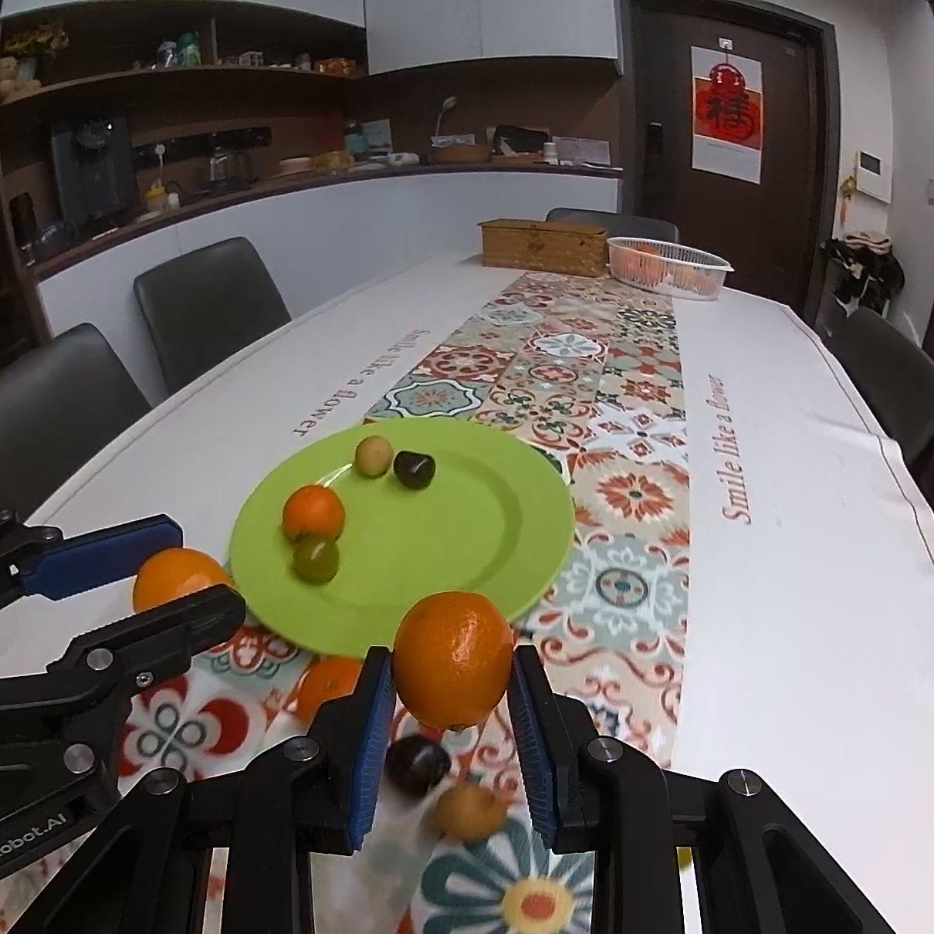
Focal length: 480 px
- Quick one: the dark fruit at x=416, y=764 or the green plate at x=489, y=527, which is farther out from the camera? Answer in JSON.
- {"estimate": "green plate"}
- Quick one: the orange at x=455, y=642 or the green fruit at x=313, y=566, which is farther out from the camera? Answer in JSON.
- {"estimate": "green fruit"}
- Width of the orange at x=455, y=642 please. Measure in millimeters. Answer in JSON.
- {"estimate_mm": 29}
